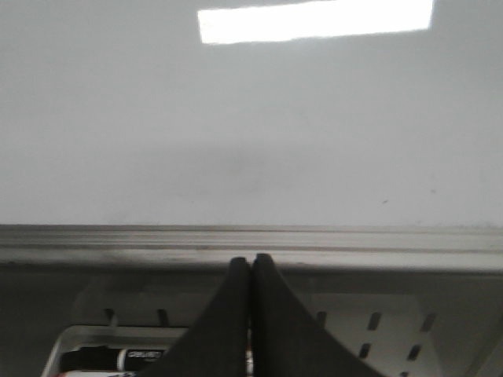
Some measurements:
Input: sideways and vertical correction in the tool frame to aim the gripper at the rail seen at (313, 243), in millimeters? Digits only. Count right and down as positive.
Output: [28, 20]
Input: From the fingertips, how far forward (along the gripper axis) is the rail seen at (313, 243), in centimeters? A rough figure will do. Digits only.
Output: 6
